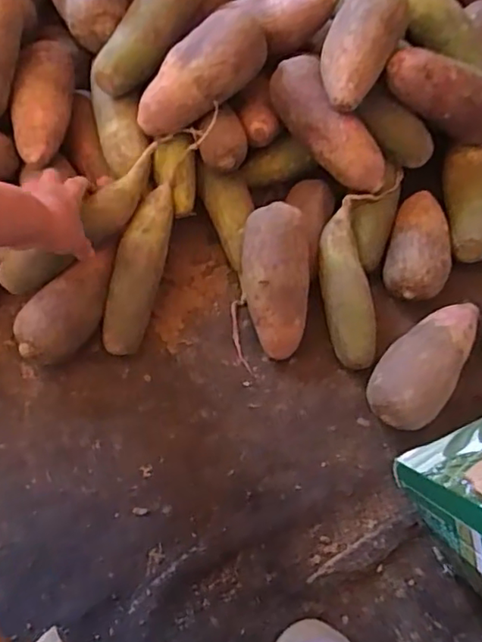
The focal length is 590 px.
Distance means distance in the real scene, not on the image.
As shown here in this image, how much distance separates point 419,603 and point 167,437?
1.000ft

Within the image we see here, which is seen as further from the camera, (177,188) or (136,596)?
(177,188)

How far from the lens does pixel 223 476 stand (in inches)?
24.53

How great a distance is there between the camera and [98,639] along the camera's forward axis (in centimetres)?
57.0

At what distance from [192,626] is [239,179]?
0.50 metres

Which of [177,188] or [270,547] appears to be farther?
[177,188]

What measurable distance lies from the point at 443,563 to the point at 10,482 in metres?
0.45

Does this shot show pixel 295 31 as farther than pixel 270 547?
Yes

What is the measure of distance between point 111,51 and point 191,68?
95mm

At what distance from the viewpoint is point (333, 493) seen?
2.018 ft

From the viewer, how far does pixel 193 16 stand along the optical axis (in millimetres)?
649

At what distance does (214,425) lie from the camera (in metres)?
0.64

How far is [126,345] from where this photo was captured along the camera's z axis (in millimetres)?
639

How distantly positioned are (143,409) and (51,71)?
38.3 centimetres

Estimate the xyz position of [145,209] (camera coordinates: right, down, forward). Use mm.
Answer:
(-105, -122, 651)

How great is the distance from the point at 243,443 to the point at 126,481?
0.433 feet

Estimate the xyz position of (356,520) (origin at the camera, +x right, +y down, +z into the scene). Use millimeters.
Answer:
(119, 205, 606)

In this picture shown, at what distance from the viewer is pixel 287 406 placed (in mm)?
650

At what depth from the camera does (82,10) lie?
2.134ft

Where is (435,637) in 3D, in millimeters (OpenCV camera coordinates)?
(189, 307, 569)

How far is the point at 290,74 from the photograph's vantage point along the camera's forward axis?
2.082ft
